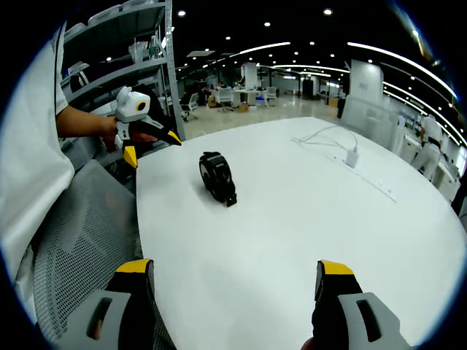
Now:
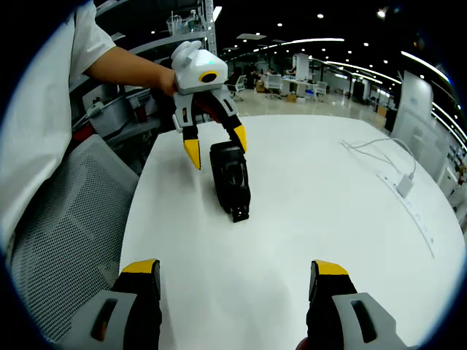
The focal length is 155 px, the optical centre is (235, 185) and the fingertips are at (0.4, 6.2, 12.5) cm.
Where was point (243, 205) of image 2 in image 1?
[231, 194]
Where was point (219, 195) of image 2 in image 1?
[212, 190]
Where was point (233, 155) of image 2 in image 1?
[220, 160]
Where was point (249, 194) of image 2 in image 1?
[234, 185]
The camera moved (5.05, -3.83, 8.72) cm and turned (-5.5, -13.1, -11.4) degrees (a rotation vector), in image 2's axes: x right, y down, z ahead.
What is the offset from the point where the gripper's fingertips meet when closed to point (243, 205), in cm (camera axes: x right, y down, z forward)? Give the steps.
Same point in image 1: (231, 194)
Lens distortion: small
With the camera's turn undone = (231, 194) rotated by (5.5, 13.1, 11.4) degrees = (266, 182)
Disparity in x = 266 − 243 = 23 px
Pixels from centre = 266 − 235 = 31 px
Depth = (focal length × move right − pixels from centre × move ahead) / disparity = (155 × 5.05 − 31 × 8.72) / 23 = (782.75 − 270.32) / 23 = 512.43 / 23 = 22.3 cm
Right of the camera = (x − centre x) × depth / focal length = (243 − 235) × 22.3 / 155 = 1.2 cm
Down from the camera = (y − centre y) × depth / focal length = (205 − 185) × 22.3 / 155 = 2.9 cm
From the fingertips = (right, down, depth) − fingertips = (1.2, 2.9, 22.3) − (0.4, 6.2, 12.5) = (0.8, -3.3, 9.8) cm
Between the fingers? no
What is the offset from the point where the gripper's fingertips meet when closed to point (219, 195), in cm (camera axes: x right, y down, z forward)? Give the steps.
Same point in image 1: (212, 190)
Lens distortion: small
With the camera's turn undone = (212, 190) rotated by (5.5, 13.1, 11.4) degrees = (248, 174)
Disparity in x = 248 − 219 = 29 px
Pixels from centre = 248 − 235 = 13 px
Depth = (focal length × move right − pixels from centre × move ahead) / disparity = (155 × 5.05 − 13 × 8.72) / 29 = (782.75 − 113.36) / 29 = 669.39 / 29 = 23.1 cm
Right of the camera = (x − centre x) × depth / focal length = (219 − 235) × 23.1 / 155 = -2.4 cm
Down from the camera = (y − centre y) × depth / focal length = (195 − 185) × 23.1 / 155 = 1.5 cm
From the fingertips = (right, down, depth) − fingertips = (-2.4, 1.5, 23.1) − (0.4, 6.2, 12.5) = (-2.8, -4.7, 10.6) cm
Between the fingers? no
